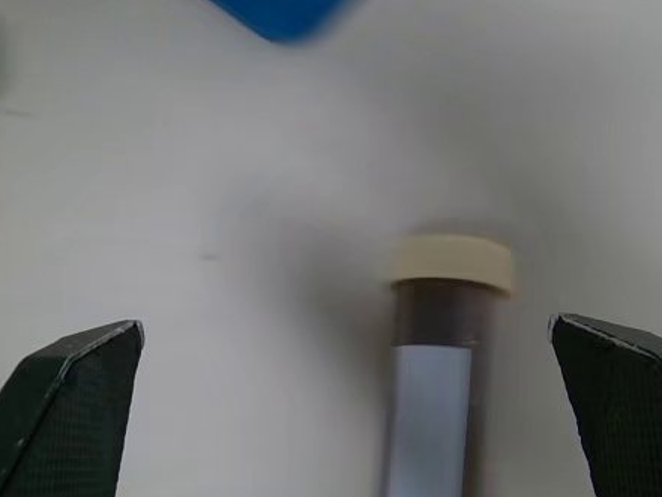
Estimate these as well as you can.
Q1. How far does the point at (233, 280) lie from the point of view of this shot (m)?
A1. 0.175

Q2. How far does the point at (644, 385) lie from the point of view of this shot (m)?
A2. 0.077

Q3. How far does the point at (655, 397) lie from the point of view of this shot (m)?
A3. 0.075

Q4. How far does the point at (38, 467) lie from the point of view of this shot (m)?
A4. 0.060

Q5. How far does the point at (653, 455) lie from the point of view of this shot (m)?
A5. 0.074

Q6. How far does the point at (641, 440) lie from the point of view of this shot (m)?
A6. 0.077

